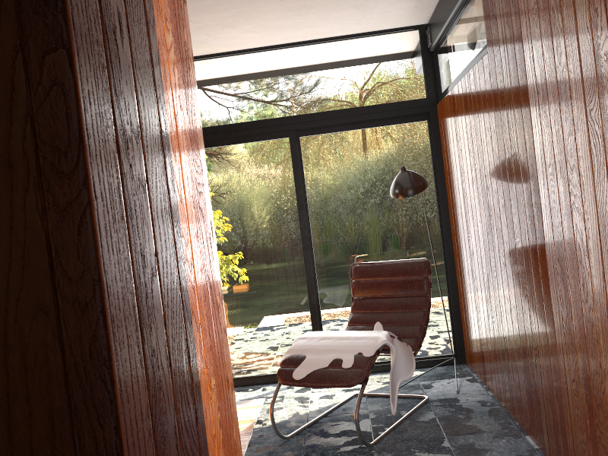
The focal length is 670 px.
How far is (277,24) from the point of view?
4608 millimetres

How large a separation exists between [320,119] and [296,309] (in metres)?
1.47

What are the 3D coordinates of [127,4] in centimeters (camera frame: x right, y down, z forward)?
(-26, -33, 99)

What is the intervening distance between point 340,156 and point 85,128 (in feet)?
14.8

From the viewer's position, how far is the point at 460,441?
3.52 m

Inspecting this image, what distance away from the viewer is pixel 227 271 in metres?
5.21

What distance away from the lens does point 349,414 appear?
4.20m

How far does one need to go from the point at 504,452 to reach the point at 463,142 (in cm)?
188

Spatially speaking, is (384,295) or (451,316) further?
(451,316)

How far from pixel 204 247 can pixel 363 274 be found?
342 cm

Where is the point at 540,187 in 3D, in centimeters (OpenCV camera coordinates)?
(97, -17, 280)

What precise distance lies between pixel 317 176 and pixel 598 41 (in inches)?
128

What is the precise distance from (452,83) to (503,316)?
1.63 metres

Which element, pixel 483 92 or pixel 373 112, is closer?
pixel 483 92

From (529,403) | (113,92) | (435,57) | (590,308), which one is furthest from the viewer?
(435,57)

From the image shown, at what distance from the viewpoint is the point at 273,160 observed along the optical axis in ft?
17.0

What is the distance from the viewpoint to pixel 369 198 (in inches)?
204

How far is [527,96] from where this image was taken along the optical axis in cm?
283

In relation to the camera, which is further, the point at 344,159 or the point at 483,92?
the point at 344,159

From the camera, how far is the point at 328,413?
4.25m

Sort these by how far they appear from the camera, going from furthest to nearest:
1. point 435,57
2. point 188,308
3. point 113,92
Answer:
point 435,57
point 188,308
point 113,92

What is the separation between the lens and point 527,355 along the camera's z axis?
332 centimetres

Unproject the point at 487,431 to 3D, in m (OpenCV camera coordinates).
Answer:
(0.98, 1.09, 3.63)
